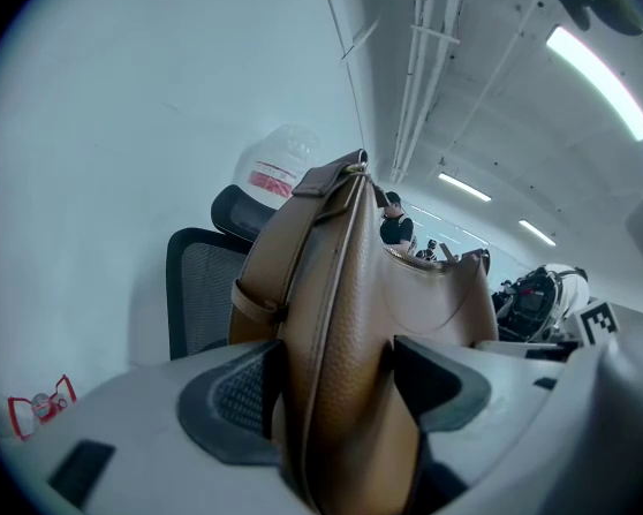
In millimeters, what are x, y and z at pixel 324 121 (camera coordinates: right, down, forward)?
(5, -976, 1052)

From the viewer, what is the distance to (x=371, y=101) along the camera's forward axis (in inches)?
59.74

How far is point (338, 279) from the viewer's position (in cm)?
9.5

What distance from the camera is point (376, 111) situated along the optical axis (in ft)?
5.78

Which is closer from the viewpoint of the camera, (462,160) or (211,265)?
(211,265)

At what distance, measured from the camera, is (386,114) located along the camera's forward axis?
6.985ft

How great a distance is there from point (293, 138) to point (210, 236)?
49.7 cm

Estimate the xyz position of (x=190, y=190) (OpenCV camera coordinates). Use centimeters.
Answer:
(-48.3, -23.9, 53.9)

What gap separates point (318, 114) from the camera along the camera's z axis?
954mm

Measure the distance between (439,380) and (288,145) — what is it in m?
0.78

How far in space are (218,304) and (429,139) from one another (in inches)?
173.51

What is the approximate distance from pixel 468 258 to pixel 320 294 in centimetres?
19.9

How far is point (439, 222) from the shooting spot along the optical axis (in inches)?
152.61

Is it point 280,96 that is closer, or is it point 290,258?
point 290,258

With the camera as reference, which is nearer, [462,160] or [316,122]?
[316,122]

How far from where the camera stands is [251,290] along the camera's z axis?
112mm

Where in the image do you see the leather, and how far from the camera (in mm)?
(346, 346), 83 mm

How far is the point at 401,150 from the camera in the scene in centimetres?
257.6
